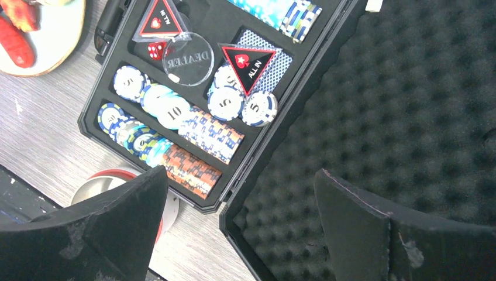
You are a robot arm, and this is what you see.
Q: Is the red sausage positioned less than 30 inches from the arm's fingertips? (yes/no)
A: yes
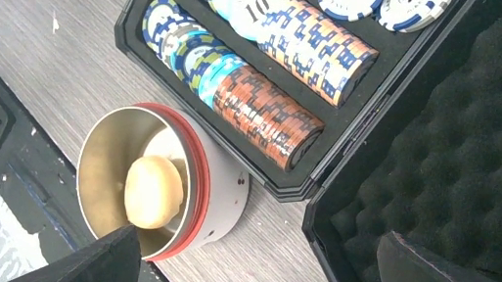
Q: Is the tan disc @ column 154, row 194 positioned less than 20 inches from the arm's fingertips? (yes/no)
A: yes
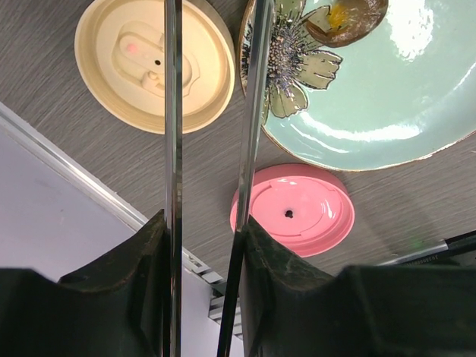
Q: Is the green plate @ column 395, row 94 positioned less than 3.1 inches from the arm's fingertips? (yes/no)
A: no
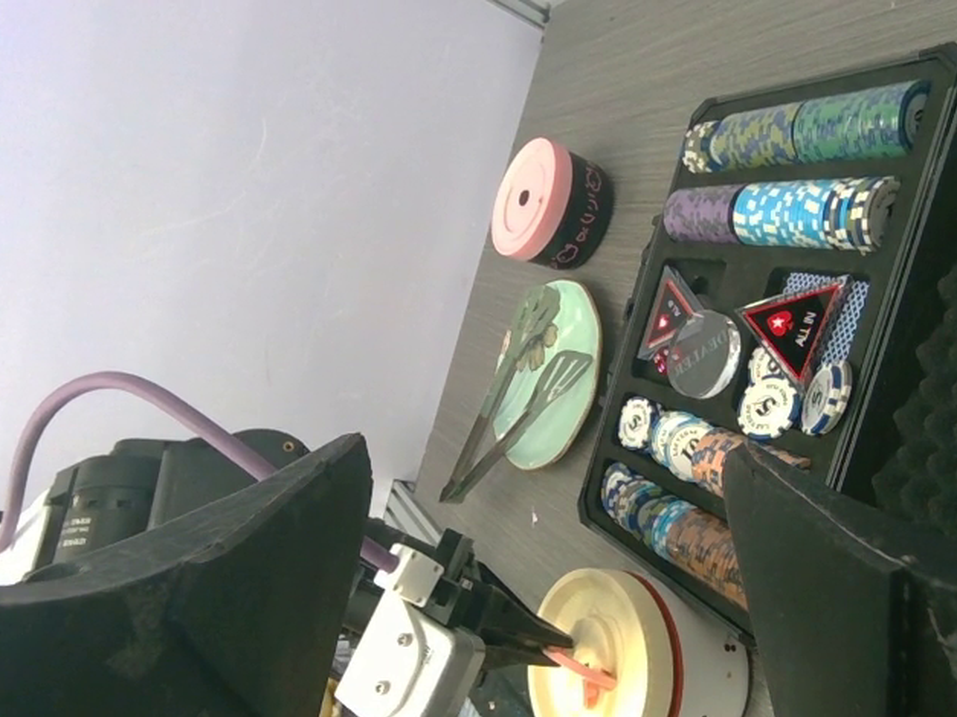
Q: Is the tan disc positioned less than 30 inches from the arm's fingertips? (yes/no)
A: yes
